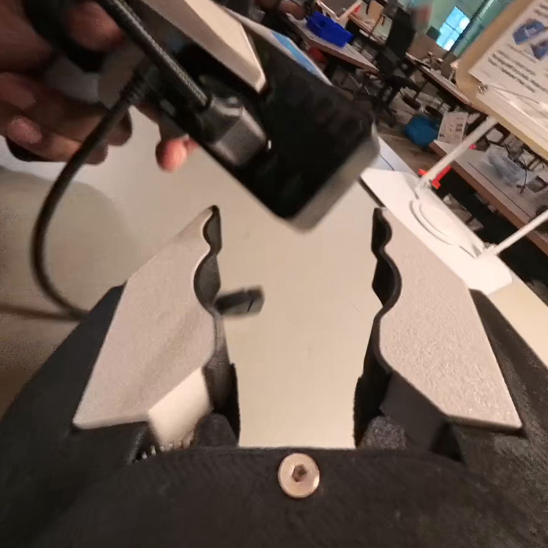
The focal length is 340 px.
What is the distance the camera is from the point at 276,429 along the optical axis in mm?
190

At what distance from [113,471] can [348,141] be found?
4.10 inches

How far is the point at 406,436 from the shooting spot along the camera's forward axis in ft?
0.23

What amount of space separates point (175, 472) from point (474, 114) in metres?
5.14

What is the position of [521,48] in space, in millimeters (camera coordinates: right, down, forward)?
(314, -286, 380)

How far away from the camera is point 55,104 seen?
0.565 feet

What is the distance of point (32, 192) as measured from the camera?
21.7cm

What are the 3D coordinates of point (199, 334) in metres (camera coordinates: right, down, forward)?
(-0.016, 0.013, 0.081)

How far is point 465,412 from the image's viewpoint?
64 mm

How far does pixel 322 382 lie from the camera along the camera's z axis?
0.22 metres

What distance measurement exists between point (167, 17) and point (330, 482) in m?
0.15

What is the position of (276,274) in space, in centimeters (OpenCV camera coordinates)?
(0.3, -0.2, 26.2)

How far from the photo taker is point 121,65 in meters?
0.14

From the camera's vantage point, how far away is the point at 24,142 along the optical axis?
17.8cm

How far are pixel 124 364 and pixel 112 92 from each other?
0.397ft

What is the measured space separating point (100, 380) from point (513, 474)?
0.249 ft

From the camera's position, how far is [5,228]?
19.6 centimetres

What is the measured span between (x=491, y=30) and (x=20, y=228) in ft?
1.86
